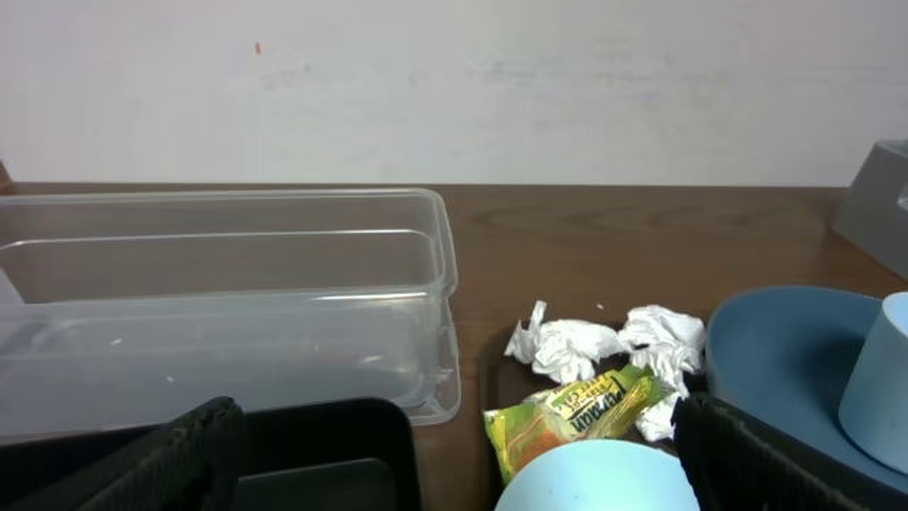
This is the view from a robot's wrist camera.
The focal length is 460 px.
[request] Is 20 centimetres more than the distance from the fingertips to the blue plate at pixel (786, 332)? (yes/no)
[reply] no
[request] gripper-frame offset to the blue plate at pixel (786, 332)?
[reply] 24.5 centimetres to the right / 12.8 centimetres down / 21.0 centimetres forward
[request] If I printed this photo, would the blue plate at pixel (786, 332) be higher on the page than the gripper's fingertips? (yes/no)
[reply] yes
